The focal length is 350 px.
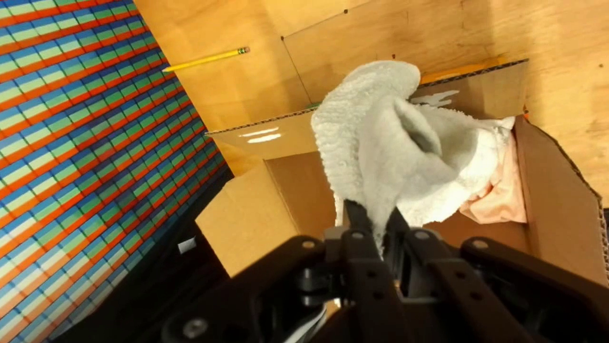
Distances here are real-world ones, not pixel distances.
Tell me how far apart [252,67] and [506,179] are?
401 mm

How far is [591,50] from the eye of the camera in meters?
0.398

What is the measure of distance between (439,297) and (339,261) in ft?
0.107

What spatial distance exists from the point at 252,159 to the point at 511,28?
453mm

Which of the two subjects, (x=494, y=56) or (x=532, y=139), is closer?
(x=532, y=139)

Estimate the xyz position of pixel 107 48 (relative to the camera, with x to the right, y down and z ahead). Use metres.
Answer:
(-0.430, -0.271, 0.759)

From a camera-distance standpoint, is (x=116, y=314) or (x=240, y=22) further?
(x=116, y=314)

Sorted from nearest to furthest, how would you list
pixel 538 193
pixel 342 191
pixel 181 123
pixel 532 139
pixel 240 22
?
pixel 342 191 → pixel 532 139 → pixel 538 193 → pixel 240 22 → pixel 181 123

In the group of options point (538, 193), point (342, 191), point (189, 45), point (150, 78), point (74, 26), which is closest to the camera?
point (342, 191)

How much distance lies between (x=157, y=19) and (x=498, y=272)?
2.041 ft

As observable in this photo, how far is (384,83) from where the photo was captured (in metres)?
0.179

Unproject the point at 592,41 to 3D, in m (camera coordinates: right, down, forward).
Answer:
(0.322, -0.149, 0.394)

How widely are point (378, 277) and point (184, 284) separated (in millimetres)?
712

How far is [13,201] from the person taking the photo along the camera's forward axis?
0.592 metres

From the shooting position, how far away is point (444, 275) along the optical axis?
97 mm

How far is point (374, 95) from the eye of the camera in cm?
17.6

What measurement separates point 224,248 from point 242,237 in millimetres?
26

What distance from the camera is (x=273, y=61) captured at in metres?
0.542

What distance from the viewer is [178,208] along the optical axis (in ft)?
2.958

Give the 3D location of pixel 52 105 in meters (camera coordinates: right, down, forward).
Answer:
(-0.475, -0.128, 0.656)

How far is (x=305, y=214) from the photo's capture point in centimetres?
50.5

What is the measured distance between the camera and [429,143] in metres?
0.170
